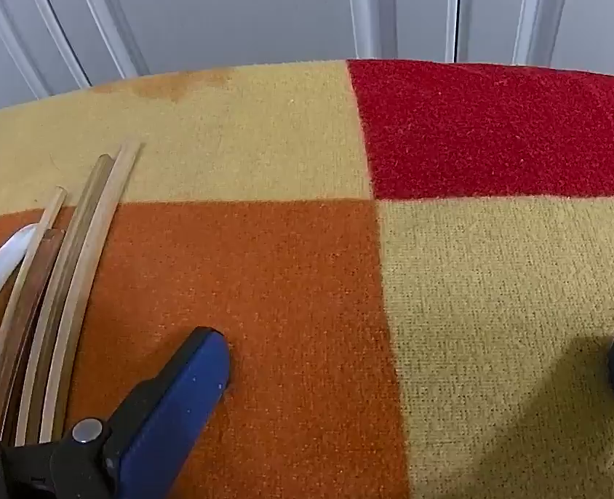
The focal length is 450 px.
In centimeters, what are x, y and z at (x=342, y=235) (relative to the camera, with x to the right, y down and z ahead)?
(1.0, -0.4, 13.2)

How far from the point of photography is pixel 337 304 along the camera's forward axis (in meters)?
0.122

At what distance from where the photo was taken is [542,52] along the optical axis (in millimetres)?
381

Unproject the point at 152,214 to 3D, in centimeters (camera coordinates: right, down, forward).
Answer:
(-5.5, -1.1, 15.2)

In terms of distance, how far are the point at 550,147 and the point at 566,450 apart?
3.88 inches

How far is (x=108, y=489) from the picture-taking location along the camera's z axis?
6.5 centimetres

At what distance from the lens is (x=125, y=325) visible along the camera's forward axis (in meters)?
0.132

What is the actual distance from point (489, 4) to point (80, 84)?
0.492m

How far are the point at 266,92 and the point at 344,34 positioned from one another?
28.4 centimetres

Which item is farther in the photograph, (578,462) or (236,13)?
(236,13)

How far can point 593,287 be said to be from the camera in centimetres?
10.6

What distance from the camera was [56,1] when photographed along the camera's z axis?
39.3 centimetres

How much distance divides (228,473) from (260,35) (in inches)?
16.42

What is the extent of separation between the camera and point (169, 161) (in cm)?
16.4

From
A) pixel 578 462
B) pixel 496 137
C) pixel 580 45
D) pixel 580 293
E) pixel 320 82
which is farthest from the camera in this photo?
pixel 580 45

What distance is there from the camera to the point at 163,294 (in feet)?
0.442

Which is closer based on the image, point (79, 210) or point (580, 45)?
point (79, 210)

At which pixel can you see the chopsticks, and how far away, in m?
(82, 243), 0.149 m
